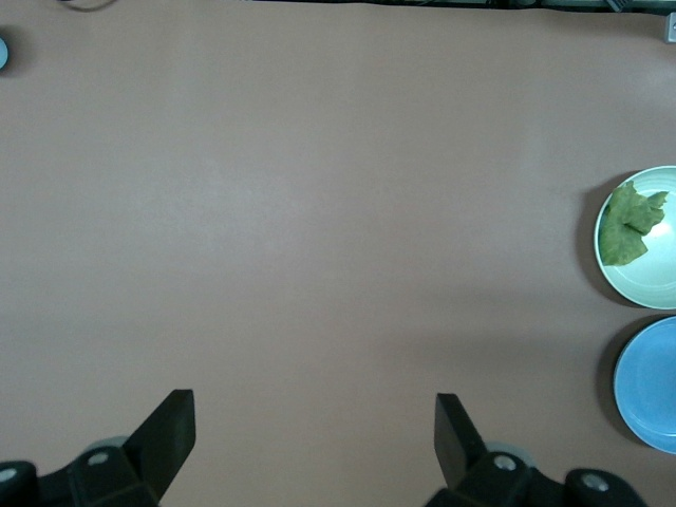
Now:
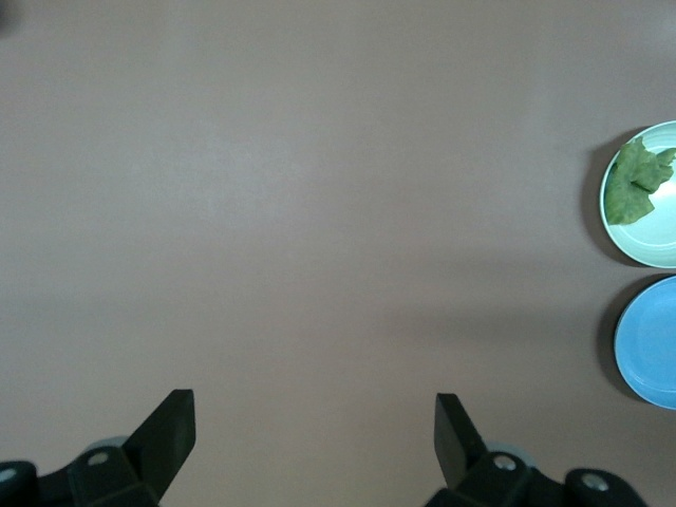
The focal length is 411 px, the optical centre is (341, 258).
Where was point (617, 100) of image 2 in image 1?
[608, 145]
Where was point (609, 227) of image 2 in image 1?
[605, 268]
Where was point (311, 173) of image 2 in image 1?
[310, 211]
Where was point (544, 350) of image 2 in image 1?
[543, 390]
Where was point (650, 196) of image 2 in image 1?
[643, 238]
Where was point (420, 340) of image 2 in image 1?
[418, 379]
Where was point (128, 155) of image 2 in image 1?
[130, 190]
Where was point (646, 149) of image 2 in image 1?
[638, 192]
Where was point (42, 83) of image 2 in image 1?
[49, 120]
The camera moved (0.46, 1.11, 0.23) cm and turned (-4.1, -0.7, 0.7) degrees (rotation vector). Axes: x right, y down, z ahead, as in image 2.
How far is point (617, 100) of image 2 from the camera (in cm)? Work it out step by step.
In image 1: (608, 145)
Lens distortion: small
Corrected for the turn = (608, 145) rotated by (4.1, 0.7, -0.7) degrees = (620, 108)
Disparity in y = 108 − 100 = 8 px, too small to triangulate
Estimated depth ≈ 56.0 cm
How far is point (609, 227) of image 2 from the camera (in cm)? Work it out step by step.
In image 1: (605, 268)
Lens distortion: small
Corrected for the turn = (605, 268) rotated by (4.1, 0.7, -0.7) degrees = (612, 235)
Disparity in y = 235 − 227 = 8 px, too small to triangulate
Estimated depth ≈ 56.0 cm
